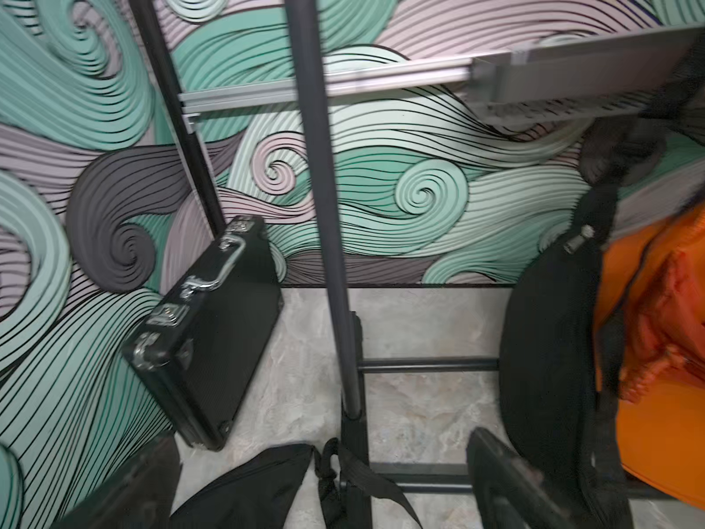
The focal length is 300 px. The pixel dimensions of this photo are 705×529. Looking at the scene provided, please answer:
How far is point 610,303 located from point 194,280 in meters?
0.455

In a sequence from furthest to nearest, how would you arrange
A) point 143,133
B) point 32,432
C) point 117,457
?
point 143,133, point 117,457, point 32,432

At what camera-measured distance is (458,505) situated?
36.5 centimetres

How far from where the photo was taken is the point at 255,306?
48.7cm

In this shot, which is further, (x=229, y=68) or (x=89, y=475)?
(x=229, y=68)

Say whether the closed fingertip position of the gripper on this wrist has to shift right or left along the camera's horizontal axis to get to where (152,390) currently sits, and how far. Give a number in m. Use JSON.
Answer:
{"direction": "left", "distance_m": 0.224}

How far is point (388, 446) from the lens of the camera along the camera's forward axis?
419 millimetres

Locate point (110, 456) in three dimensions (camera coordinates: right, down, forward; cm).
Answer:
(-34.1, 25.3, 37.8)

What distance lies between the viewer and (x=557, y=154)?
0.553 m

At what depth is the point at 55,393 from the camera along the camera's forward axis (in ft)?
1.006

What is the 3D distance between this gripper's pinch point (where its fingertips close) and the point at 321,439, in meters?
0.385

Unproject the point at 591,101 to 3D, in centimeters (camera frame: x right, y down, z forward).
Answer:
(26.5, -17.0, 36.6)

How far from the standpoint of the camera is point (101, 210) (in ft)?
1.211

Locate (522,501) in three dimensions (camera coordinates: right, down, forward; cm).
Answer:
(3.9, 5.1, 7.2)

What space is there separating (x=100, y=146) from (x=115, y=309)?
0.210m

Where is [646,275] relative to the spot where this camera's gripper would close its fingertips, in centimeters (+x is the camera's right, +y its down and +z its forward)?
(26.2, -4.3, 19.0)

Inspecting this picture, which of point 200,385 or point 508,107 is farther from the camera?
point 508,107

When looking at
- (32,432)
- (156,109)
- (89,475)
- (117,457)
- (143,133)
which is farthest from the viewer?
(156,109)

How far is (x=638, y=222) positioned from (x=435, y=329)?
41.9 centimetres

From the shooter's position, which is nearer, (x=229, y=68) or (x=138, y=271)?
(x=138, y=271)

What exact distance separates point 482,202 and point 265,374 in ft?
1.675

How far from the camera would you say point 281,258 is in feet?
2.309

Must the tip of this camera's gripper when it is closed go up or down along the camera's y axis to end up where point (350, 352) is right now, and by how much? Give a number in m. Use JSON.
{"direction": "down", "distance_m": 0.041}

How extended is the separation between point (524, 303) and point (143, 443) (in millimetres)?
602

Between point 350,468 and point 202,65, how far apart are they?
61.8 centimetres

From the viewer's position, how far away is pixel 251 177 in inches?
23.50

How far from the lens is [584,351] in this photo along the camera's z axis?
31.7 centimetres
